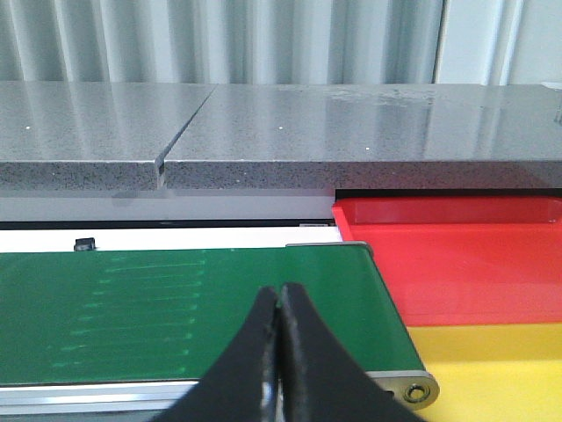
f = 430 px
Which lies at the greater depth: the spot at pixel (x=406, y=329) or the spot at pixel (x=143, y=25)?

the spot at pixel (x=143, y=25)

Report the point-to-point distance between the spot at pixel (x=176, y=208) and the spot at pixel (x=110, y=360).

about 0.313 m

Roughly how much farther back than the spot at pixel (x=536, y=290) is the spot at pixel (x=176, y=208)?

about 0.123 m

Does the spot at pixel (x=507, y=90) sit beyond the 0.5 m mark from the camera?

yes

How far back from the lens is the spot at pixel (x=57, y=73)?

about 1.110 m

how far away is the spot at pixel (x=110, y=360) from the camera in this shot

about 0.265 m

In the actual world, the spot at pixel (x=536, y=290) is how far from the spot at pixel (x=57, y=73)?

about 1.139 m

